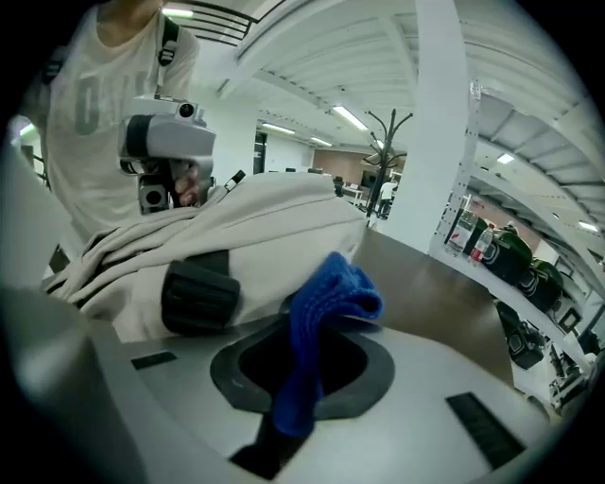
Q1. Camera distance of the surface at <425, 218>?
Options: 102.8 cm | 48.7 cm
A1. 48.7 cm

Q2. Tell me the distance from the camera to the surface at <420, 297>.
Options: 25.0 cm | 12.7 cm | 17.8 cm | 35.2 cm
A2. 25.0 cm

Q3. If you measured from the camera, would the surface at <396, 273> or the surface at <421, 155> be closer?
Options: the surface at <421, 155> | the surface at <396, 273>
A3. the surface at <396, 273>

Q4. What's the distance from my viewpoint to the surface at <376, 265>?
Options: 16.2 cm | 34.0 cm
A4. 34.0 cm

